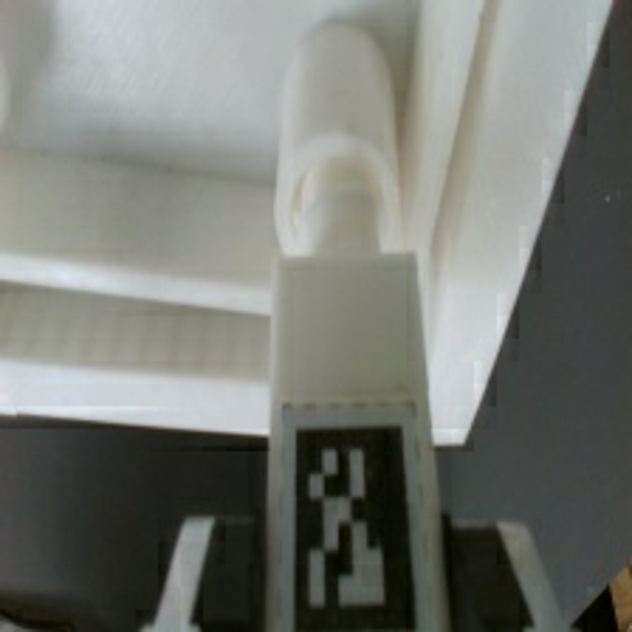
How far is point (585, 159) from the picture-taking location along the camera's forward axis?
141 mm

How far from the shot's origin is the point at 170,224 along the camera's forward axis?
144mm

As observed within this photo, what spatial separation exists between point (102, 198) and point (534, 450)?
20.3cm

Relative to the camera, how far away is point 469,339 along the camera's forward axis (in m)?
0.136

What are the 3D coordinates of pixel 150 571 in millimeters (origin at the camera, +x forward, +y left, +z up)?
(330, 125, -108)

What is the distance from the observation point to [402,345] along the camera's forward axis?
8.0 centimetres

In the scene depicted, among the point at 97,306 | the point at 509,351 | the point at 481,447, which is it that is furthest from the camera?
the point at 481,447

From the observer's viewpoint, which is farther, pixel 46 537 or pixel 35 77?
pixel 46 537

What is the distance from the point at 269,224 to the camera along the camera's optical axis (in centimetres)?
14.4

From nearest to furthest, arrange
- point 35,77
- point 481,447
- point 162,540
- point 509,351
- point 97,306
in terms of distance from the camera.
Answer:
point 35,77, point 97,306, point 509,351, point 481,447, point 162,540

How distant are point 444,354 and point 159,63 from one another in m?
0.099

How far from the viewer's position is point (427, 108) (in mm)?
106

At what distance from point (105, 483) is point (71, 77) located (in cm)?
17.1

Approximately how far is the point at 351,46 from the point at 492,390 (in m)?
0.124

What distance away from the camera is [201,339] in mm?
162

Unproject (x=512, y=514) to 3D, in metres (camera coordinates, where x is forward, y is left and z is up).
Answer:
(0.257, -0.110, -0.066)

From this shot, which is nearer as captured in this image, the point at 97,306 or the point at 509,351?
the point at 97,306

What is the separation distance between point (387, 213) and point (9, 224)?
0.396 ft

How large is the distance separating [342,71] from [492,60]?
0.037 meters

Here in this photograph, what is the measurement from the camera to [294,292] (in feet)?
0.274

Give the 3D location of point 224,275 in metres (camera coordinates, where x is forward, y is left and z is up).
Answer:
(0.137, 0.030, 0.006)

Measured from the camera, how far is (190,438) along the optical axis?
0.234m

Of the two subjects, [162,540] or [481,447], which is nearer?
[481,447]
